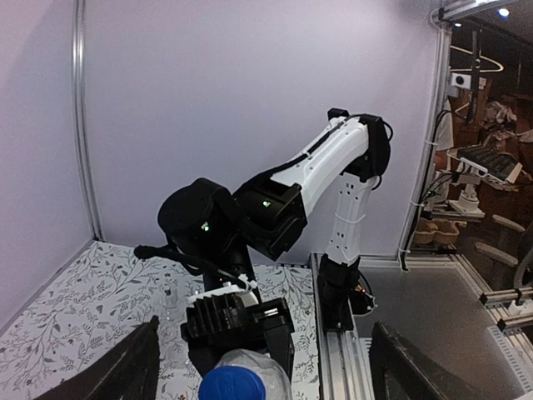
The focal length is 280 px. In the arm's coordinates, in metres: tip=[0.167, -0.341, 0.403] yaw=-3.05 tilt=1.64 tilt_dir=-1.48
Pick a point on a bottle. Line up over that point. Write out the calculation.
Bottle: pixel (245, 374)
Where the gripper would land: (259, 386)
Offset right in the picture ≈ -0.007 m
Offset up in the picture ≈ 0.004 m
Picture right, in the arm's axes = (cos(yaw), sin(yaw)) = (cos(-3.05), sin(-3.05)) = (-0.996, -0.091)
Picture up, in the arm's axes = (-sin(yaw), cos(yaw)) = (0.091, -0.996)
Move = offset right * picture right + offset up * picture up = -0.007 * (-0.996, -0.091) + 0.004 * (0.091, -0.996) = (0.007, -0.003) m
New position = tip + move = (0.167, -0.341) + (0.007, -0.003) = (0.174, -0.344) m
Length of the move = sqrt(0.007^2 + (-0.003)^2) = 0.008 m
Lined up before moving (within 0.02 m)? 0.008 < 0.02, so yes
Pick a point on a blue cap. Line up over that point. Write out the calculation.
Blue cap: pixel (226, 382)
Where the gripper would land: (259, 386)
Offset right in the picture ≈ -0.014 m
Offset up in the picture ≈ 0.000 m
Picture right, in the arm's axes = (cos(yaw), sin(yaw)) = (cos(-3.05), sin(-3.05)) = (-0.996, -0.091)
Picture up, in the arm's axes = (-sin(yaw), cos(yaw)) = (0.091, -0.996)
Move = offset right * picture right + offset up * picture up = -0.014 * (-0.996, -0.091) + 0.000 * (0.091, -0.996) = (0.014, 0.001) m
New position = tip + move = (0.167, -0.341) + (0.014, 0.001) = (0.181, -0.340) m
Length of the move = sqrt(0.014^2 + 0.001^2) = 0.014 m
Lined up before moving (within 0.02 m)? 0.014 < 0.02, so yes
